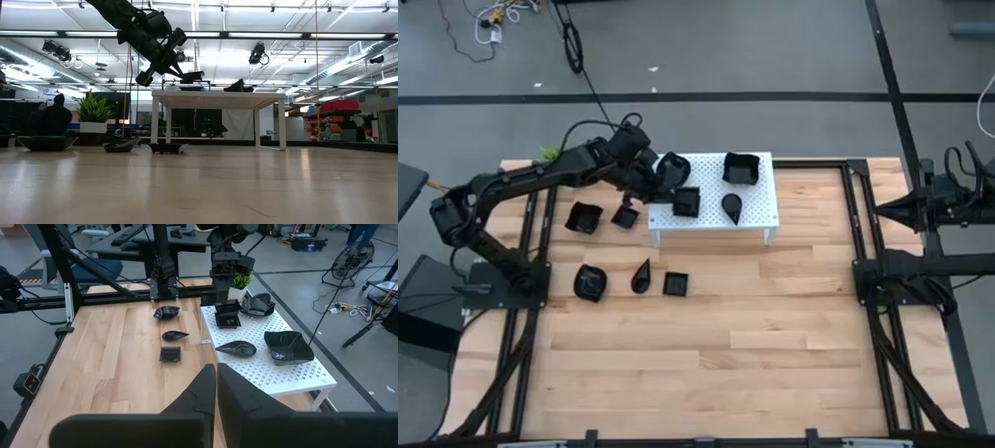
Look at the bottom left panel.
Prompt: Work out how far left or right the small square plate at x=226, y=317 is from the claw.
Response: About 6.9 cm right.

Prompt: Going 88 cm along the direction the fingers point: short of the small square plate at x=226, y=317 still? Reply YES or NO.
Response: NO.

